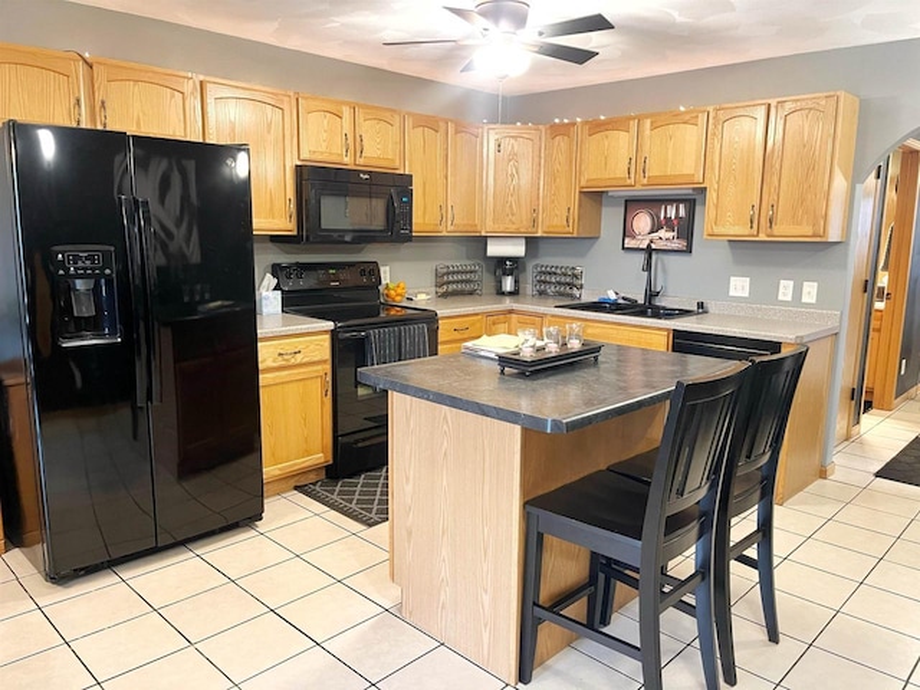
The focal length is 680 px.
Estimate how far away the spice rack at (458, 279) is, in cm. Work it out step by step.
Endpoints: (434, 279), (483, 279)
Real size: about 36.9 cm
Size in the image = 483 - 434 = 49 px
Depth = focal length * real size / size in the image = 680 * 36.9 / 49 = 512.1 cm
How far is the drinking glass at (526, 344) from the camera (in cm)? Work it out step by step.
Endpoints: (527, 328), (527, 356)
Real size: about 9.7 cm
Size in the image = 356 - 328 = 28 px
Depth = focal length * real size / size in the image = 680 * 9.7 / 28 = 235.6 cm
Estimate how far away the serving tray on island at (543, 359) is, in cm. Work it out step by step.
Endpoints: (498, 366), (601, 351)
Real size: about 35.0 cm
Size in the image = sqrt((601 - 498)^2 + (366 - 351)^2) = 104 px
Depth = focal length * real size / size in the image = 680 * 35.0 / 104 = 228.8 cm
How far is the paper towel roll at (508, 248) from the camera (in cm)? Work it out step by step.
Endpoints: (485, 247), (526, 247)
Real size: about 30.7 cm
Size in the image = 526 - 485 = 41 px
Depth = focal length * real size / size in the image = 680 * 30.7 / 41 = 509.2 cm
